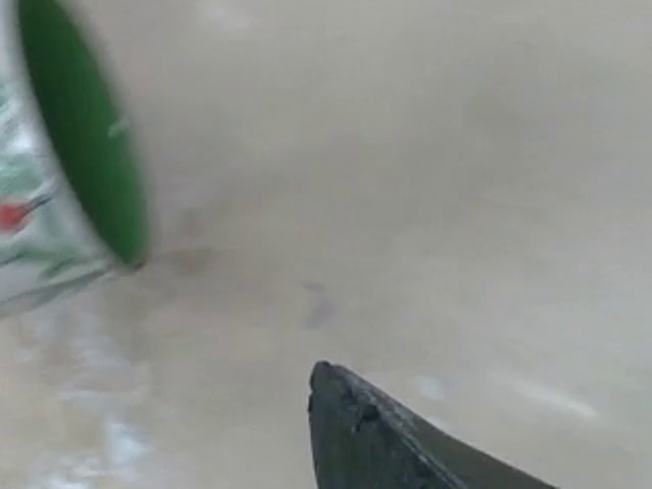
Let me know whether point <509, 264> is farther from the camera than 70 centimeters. No.
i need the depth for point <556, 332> 35.3 centimeters from the camera.
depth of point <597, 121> Depth: 36.3 centimeters.
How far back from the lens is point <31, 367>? Maybe 41.5 centimeters.
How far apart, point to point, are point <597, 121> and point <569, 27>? My estimate is 4.0 centimeters.
